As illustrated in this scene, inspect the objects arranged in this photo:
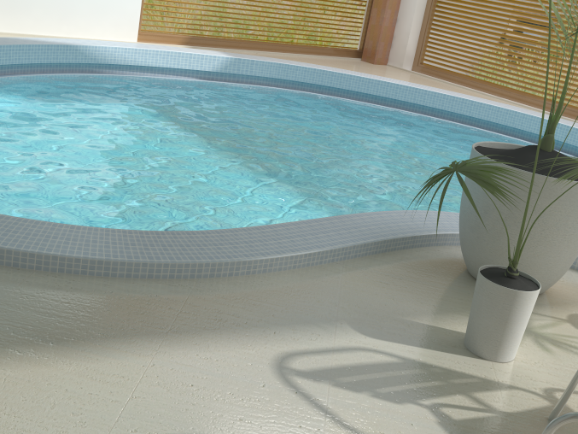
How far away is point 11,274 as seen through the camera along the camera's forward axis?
9.92ft

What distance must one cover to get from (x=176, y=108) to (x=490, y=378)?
17.4 ft

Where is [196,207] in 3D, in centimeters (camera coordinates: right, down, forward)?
(-60, -6, 494)

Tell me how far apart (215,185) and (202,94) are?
3.34 m

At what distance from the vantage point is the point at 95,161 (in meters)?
5.49

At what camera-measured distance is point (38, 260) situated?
3.09m

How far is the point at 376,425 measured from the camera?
98.4 inches

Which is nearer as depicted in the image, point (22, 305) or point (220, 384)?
point (220, 384)

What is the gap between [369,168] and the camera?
668 cm

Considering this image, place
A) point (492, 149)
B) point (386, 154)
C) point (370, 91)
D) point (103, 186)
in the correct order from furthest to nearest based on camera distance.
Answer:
1. point (370, 91)
2. point (386, 154)
3. point (103, 186)
4. point (492, 149)

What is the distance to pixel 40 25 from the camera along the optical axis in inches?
342

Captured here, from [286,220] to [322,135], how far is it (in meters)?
2.77

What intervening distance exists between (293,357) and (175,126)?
444 centimetres

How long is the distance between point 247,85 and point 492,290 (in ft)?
23.0

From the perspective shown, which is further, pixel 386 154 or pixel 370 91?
pixel 370 91

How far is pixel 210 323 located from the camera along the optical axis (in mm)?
2942

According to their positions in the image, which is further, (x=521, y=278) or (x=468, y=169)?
(x=521, y=278)

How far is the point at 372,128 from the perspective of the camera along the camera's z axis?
27.5ft

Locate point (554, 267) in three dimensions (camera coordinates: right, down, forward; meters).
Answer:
(1.27, 0.24, 3.66)

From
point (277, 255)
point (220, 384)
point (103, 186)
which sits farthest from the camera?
point (103, 186)

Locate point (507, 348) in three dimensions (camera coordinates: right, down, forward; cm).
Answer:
(87, 52, 305)

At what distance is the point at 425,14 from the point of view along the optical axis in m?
11.7

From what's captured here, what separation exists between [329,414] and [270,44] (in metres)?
9.15
